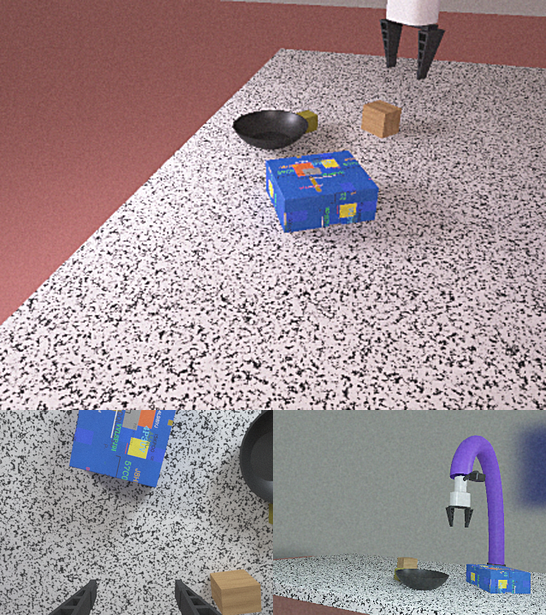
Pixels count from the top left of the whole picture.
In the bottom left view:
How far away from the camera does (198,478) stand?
1.015 feet

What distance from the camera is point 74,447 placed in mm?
255

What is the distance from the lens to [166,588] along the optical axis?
1.125 feet

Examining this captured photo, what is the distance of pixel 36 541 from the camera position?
33.7 cm

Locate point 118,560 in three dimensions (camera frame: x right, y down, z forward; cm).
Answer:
(-2.9, 8.1, 33.7)

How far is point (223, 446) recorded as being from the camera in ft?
0.983

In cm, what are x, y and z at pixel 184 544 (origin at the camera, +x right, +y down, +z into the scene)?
(8.0, 5.3, 32.8)

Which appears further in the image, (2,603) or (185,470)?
(2,603)

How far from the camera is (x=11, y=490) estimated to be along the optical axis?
323 mm

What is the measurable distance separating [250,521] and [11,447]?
0.392 metres

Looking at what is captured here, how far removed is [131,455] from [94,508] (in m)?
0.113

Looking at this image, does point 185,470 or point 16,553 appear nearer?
point 185,470

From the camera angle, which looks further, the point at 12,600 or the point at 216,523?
the point at 12,600

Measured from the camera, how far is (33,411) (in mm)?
302

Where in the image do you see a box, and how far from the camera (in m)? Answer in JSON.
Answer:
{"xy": [122, 443], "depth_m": 0.252}

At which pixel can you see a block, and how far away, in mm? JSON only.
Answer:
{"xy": [236, 592], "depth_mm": 287}

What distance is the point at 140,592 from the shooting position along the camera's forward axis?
34.6cm

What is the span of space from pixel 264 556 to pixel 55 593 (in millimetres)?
362

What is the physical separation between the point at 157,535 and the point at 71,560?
150 millimetres
